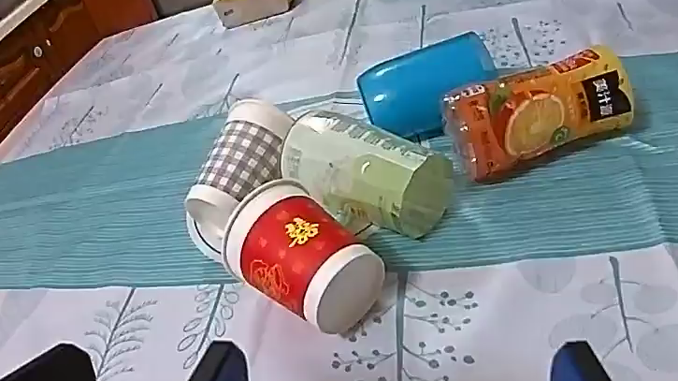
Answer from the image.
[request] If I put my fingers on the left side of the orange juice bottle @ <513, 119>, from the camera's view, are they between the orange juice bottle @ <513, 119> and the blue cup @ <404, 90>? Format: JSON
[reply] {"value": "yes"}
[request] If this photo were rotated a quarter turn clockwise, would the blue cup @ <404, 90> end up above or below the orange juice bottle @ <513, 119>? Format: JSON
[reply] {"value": "above"}
